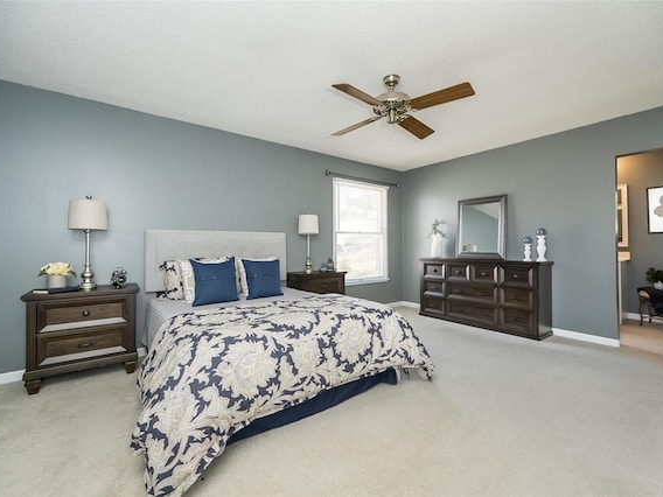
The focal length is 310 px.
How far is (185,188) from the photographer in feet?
12.5

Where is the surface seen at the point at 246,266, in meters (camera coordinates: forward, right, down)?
(3.51, -0.94, 0.20)

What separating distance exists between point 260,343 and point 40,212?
2.74 metres

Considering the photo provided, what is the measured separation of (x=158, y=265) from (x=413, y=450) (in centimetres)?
315

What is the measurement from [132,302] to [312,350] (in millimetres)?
2000

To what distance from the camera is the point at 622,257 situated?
15.6 ft

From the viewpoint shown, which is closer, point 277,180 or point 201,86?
point 201,86

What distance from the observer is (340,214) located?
5.39 m

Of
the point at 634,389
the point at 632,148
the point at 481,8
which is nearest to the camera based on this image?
the point at 481,8

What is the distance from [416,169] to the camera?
6.02 metres

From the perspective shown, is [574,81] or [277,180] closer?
[574,81]

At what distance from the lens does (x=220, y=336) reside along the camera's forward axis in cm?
188

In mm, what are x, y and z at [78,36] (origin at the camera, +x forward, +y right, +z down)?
(2281, -1800, -1510)

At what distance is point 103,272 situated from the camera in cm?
332

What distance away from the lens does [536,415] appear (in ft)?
7.07

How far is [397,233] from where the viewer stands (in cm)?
617

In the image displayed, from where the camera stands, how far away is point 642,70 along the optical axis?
2610 mm

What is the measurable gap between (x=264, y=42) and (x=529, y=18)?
5.93 feet

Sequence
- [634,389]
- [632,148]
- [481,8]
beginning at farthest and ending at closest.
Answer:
[632,148] → [634,389] → [481,8]

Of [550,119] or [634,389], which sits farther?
[550,119]

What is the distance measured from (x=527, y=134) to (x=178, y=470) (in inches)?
200

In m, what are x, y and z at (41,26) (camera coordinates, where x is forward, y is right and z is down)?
(2.19, -1.98, -1.52)

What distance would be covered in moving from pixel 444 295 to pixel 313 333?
132 inches
